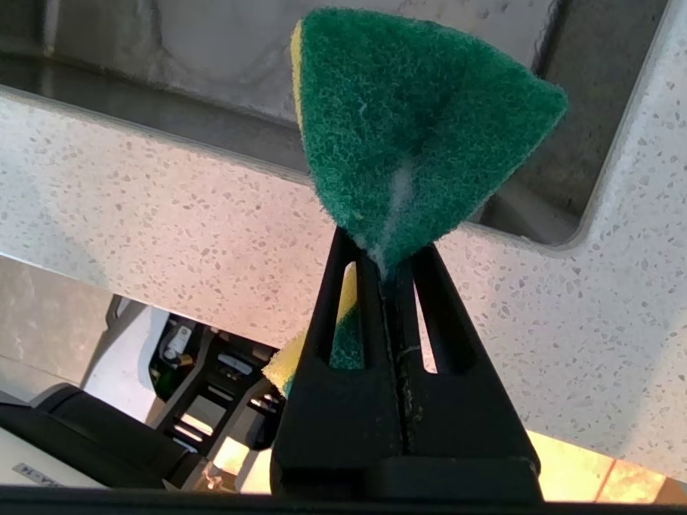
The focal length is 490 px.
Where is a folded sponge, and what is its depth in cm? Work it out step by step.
Position in the image: (415, 122)
Opposite edges: (323, 8), (486, 201)
Size in pixels = √((486 − 323)² + (201 − 8)²) = 253 px
Physical size ≈ 5.1 cm
Distance from the camera = focal length × physical size ÷ size in pixels = 490 × 5.1 ÷ 253 = 9.9 cm
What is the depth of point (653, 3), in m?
0.24
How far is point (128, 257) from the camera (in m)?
0.29
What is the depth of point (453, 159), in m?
0.10
